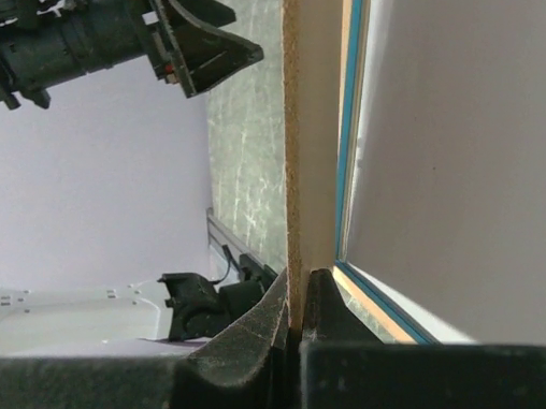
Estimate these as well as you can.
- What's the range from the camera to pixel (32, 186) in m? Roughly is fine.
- Close to 0.79 meters.
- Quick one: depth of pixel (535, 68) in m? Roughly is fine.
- It's 0.24 meters away.
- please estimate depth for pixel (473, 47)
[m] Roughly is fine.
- Looks like 0.28 meters.
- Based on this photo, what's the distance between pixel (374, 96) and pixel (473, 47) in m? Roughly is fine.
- Just about 0.11 meters.
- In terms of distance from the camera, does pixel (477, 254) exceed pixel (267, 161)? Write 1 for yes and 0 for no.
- 0
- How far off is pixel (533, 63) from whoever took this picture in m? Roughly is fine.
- Close to 0.24 meters.
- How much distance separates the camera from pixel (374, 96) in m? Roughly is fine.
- It's roughly 0.38 meters from the lens.
